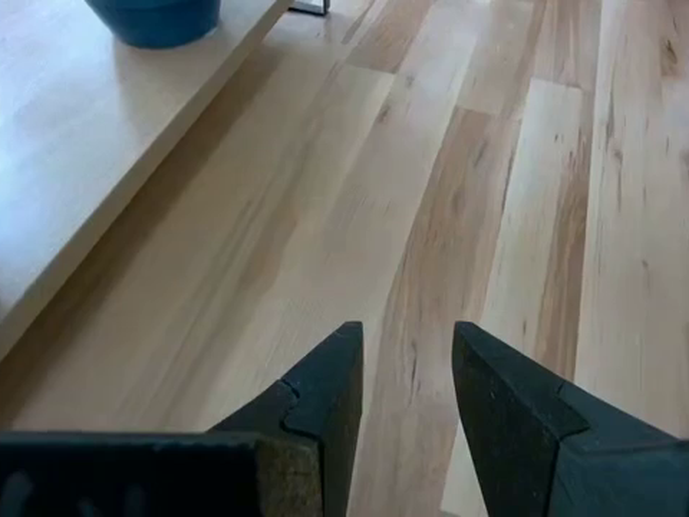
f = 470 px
Determine whether the spot at pixel (312, 272) is positioned at a distance of less than 0.096 metres from the camera. no
Determine whether the spot at pixel (564, 287) is positioned at a distance of less than 0.3 metres from the camera. yes
Determine whether the spot at pixel (610, 329) is positioned at a distance of less than 0.3 metres from the camera. yes
Determine whether the spot at pixel (458, 427) is positioned at a distance of less than 0.29 metres from the camera. yes
Determine whether the spot at pixel (564, 249) is positioned at a distance of less than 0.1 metres from the camera. no
